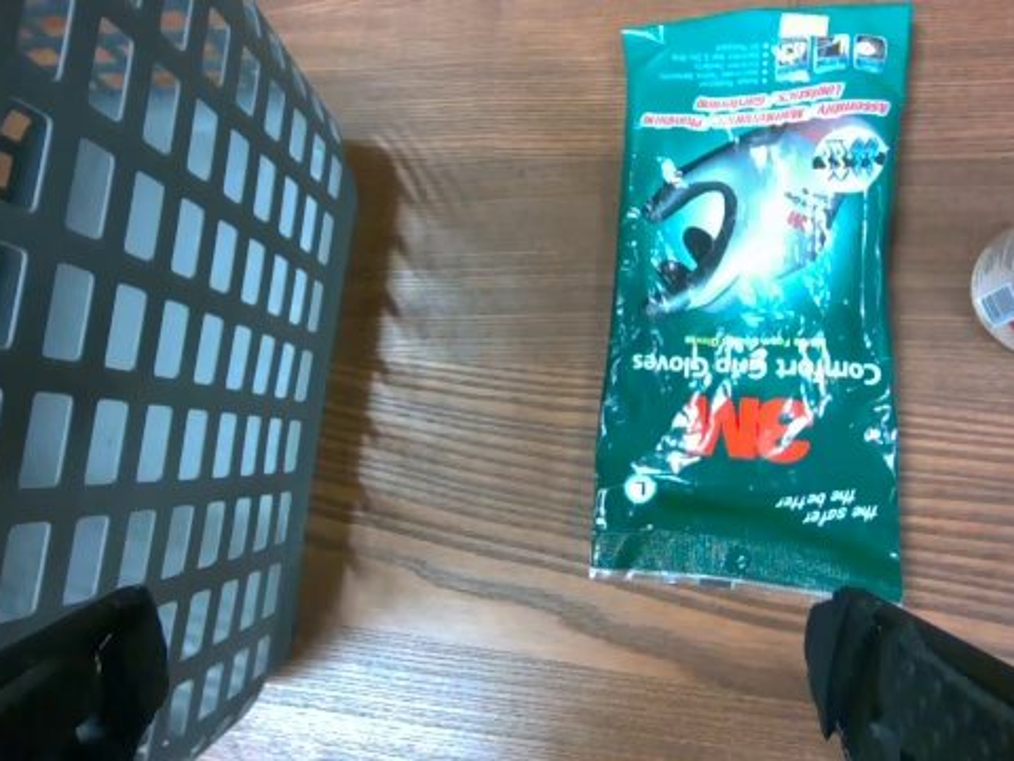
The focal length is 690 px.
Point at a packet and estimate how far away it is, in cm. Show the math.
Pixel: (750, 421)
Opposite edges: (615, 299), (885, 303)
Size in the image = sqrt((885 - 615)**2 + (303 - 299)**2) = 270 px
Real size ~ 12.6 cm
Depth = focal length * real size / size in the image = 690 * 12.6 / 270 = 32.2 cm
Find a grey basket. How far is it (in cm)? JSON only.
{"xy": [83, 271], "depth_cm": 19.5}
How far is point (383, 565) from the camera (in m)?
0.386
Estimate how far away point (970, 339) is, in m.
0.325
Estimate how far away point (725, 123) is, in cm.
34.8
